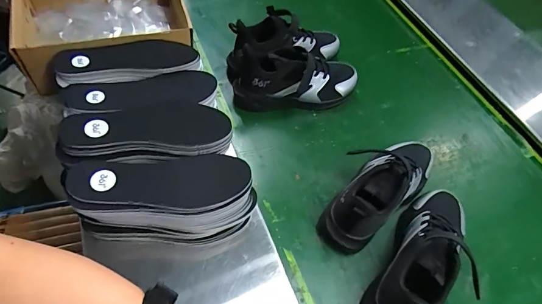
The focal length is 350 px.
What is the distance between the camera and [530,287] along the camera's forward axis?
1.693 ft

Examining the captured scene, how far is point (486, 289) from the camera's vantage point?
1.667ft

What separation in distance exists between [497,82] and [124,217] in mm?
785

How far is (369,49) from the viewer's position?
0.790 metres

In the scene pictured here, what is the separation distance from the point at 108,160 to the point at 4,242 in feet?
0.623

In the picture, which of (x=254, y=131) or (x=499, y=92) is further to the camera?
(x=499, y=92)

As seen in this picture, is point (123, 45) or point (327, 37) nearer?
point (123, 45)

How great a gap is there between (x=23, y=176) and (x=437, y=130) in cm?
118.8

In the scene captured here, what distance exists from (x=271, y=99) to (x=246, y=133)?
0.078 m

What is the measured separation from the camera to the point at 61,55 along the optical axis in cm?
50.8

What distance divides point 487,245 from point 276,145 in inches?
14.69

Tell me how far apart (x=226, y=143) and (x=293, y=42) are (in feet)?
1.002

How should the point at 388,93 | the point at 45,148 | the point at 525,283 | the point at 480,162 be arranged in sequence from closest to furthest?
the point at 525,283 < the point at 480,162 < the point at 388,93 < the point at 45,148

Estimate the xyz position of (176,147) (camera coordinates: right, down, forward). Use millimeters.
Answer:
(-122, -6, 450)

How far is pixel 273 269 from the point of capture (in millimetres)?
466

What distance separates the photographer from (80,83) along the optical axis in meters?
0.502

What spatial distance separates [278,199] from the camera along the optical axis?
1.840ft

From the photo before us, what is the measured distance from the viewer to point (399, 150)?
1.945 feet

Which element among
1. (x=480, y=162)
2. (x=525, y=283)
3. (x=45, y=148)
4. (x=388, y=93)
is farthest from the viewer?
(x=45, y=148)

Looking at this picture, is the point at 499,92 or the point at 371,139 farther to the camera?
the point at 499,92

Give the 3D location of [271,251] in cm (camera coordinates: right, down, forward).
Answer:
(0.1, 13.8, 48.3)

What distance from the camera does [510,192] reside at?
617 millimetres

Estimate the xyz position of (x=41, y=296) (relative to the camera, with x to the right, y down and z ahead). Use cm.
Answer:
(-15.8, 9.9, 24.0)
